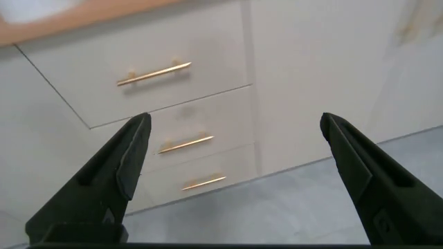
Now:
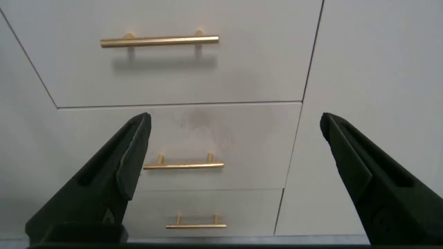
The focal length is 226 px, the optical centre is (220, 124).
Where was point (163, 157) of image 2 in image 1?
[169, 142]
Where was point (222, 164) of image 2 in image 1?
[212, 137]
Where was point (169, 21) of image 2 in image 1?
[155, 59]
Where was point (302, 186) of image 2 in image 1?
[269, 137]
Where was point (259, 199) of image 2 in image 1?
[242, 154]
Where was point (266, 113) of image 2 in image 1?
[230, 97]
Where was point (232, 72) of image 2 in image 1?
[201, 78]
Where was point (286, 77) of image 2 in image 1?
[236, 73]
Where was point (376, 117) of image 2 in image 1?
[302, 81]
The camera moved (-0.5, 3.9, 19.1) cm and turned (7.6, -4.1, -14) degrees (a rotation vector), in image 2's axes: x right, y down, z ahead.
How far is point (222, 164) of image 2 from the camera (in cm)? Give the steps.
Match in image 1: (212, 137)
Lens distortion: small
With the camera's turn undone = (212, 137) rotated by (-7.6, 4.1, 14) degrees = (221, 167)
Shift in y = 167 - 164 = 3 px, too small to triangulate
Depth by eye ≈ 43.7 cm
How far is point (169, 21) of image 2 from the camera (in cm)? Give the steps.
Match in image 1: (155, 59)
Lens distortion: small
With the camera's turn undone = (155, 59) rotated by (-7.6, 4.1, 14) degrees = (187, 80)
Shift in y = 80 - 21 = 59 px
Pixels from centre = 80 - 124 = -44 px
Depth = (focal length × move down - pixels from centre × move ahead) / shift = (226 × 3.9 - (-44) × 19.1) / 59 = (881.4 - (-840.4)) / 59 = 1721.8 / 59 = 29.2 cm
